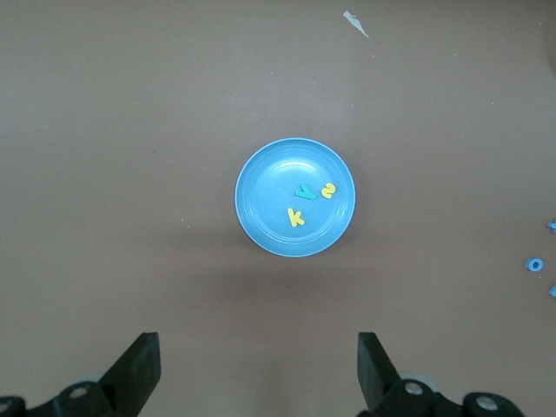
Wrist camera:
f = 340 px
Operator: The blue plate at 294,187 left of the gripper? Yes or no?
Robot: No.
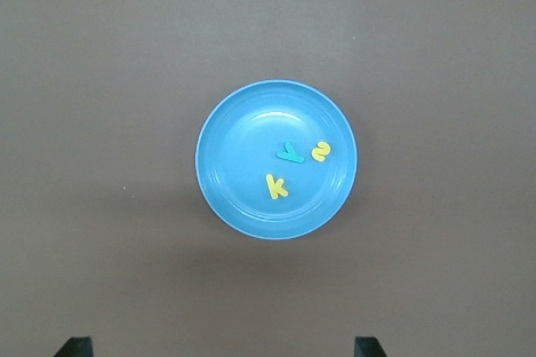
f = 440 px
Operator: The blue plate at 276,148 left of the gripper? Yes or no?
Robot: No.
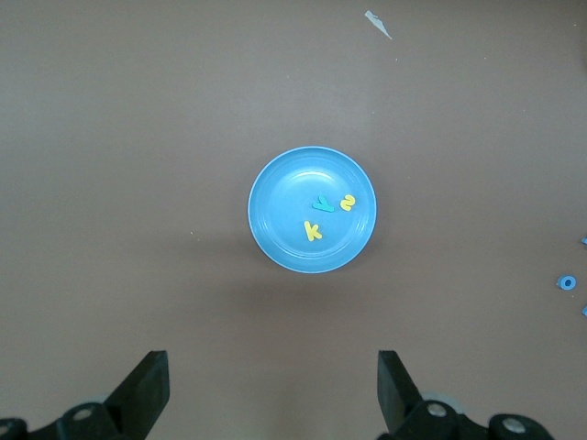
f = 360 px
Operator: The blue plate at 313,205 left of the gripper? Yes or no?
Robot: No.
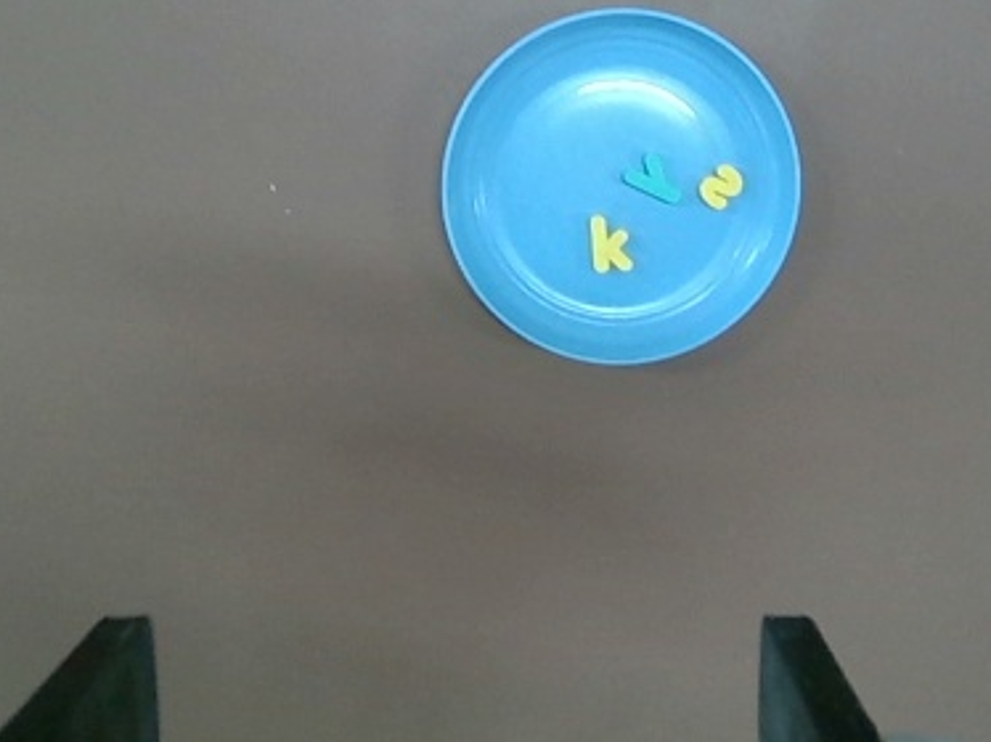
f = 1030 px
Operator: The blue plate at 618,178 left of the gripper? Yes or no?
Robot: No.
